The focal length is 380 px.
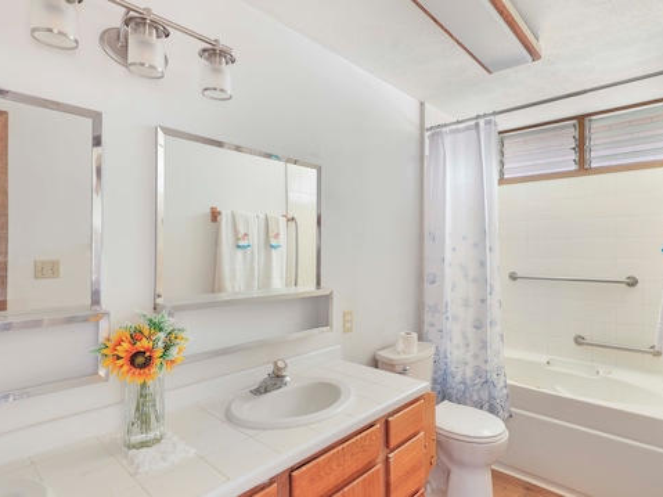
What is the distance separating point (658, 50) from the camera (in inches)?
69.0

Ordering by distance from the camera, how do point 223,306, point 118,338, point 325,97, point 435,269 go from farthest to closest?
point 435,269 → point 325,97 → point 223,306 → point 118,338

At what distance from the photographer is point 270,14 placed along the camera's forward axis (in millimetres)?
1662

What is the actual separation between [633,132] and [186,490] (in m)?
3.25

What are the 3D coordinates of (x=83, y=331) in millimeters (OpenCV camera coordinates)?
(-754, 255, 1227)

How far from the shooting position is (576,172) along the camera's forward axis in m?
2.70

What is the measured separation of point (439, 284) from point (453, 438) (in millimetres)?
947

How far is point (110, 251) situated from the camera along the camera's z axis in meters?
1.27

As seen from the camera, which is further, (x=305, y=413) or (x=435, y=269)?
(x=435, y=269)

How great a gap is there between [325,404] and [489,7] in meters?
1.70

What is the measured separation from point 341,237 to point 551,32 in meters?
1.39

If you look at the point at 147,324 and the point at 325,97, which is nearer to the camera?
the point at 147,324

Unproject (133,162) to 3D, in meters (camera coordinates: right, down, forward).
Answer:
(-0.65, -0.29, 1.31)

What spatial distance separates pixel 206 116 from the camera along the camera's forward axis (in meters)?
1.49

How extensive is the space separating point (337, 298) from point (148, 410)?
102cm

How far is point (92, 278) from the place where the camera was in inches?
48.3

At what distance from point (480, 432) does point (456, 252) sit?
1.06 meters

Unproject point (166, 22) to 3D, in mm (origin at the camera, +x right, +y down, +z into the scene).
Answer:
(-525, -729, 1265)

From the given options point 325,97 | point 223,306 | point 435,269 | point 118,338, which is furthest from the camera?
point 435,269

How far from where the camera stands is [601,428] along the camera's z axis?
1958 mm

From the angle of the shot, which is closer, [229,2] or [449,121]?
[229,2]

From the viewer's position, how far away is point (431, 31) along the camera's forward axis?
1719 mm

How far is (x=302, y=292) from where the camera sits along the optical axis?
176 cm
